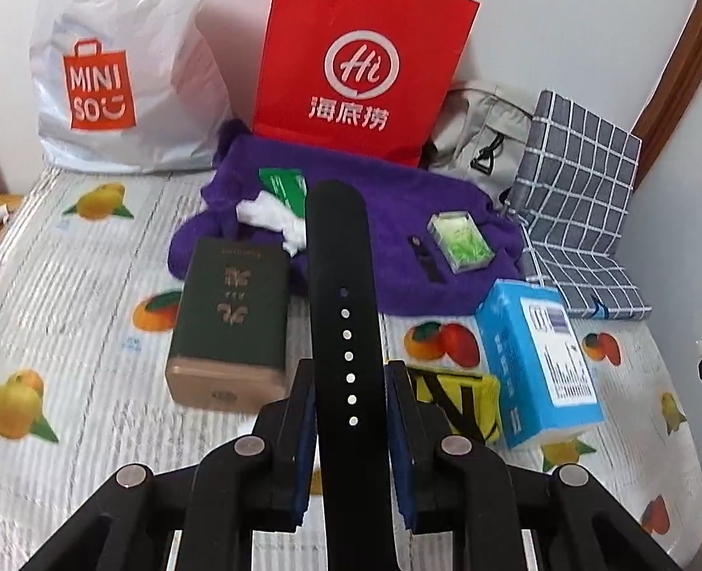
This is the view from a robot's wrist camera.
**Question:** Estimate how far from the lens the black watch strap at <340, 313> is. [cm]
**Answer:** Depth: 11.2 centimeters.

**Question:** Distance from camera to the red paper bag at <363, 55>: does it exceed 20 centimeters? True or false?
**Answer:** True.

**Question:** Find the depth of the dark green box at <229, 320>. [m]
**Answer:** I'd say 0.253 meters.

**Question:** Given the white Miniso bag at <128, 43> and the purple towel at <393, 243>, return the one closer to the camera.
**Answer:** The white Miniso bag is closest.

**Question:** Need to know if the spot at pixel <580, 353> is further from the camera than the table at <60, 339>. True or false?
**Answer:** True.

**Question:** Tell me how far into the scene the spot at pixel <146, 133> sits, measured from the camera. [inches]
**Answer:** The depth is 13.5 inches.

